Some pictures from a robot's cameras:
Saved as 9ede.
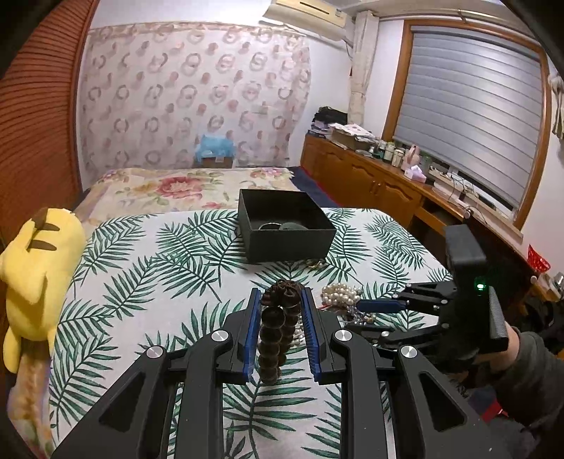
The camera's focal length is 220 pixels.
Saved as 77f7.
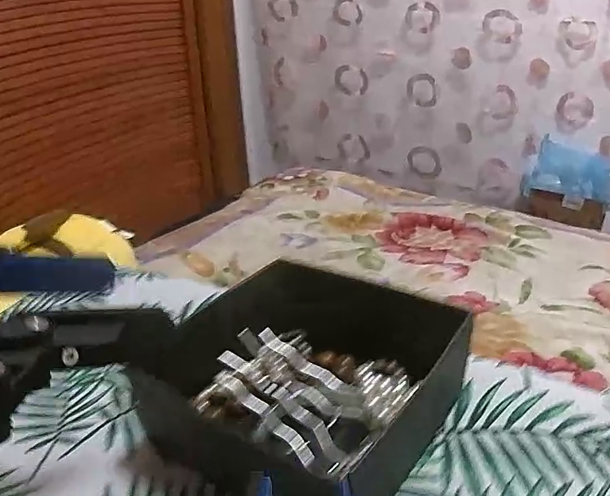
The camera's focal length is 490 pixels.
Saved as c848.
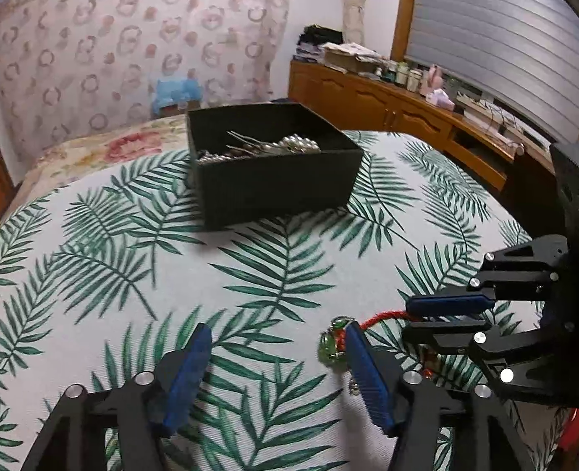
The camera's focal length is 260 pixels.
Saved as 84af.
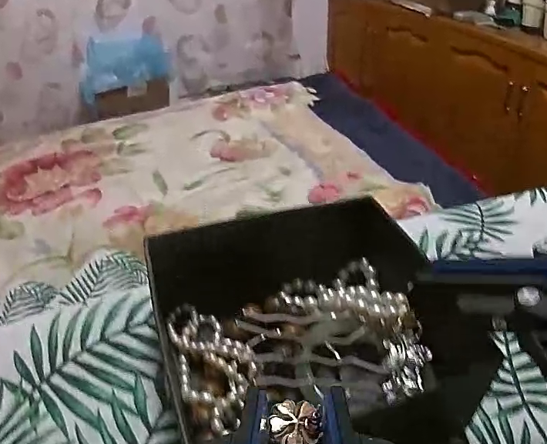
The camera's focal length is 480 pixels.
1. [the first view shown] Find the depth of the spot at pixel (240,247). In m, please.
0.33 metres
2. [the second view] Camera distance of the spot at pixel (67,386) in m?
0.30 metres
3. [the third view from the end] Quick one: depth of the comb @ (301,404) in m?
0.23 metres
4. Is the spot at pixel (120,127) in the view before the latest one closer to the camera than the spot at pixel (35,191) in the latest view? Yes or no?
no
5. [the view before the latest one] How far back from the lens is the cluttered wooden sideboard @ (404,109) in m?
1.24 metres
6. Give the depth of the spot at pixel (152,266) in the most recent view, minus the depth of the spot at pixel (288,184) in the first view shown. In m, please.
-1.16 metres
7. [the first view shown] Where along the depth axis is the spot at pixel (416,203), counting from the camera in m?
1.23 metres
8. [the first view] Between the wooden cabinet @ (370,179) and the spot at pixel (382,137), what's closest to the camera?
the wooden cabinet @ (370,179)
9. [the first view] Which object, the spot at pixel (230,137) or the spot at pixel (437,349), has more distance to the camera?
the spot at pixel (230,137)
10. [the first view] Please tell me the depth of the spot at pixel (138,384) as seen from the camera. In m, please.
0.05 metres
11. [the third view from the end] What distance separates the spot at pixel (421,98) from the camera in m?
2.01 metres
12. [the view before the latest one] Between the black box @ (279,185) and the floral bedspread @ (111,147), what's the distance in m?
1.12 metres
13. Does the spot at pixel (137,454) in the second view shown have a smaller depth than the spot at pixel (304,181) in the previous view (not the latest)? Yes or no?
no
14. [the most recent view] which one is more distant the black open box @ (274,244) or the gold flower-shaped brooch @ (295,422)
the black open box
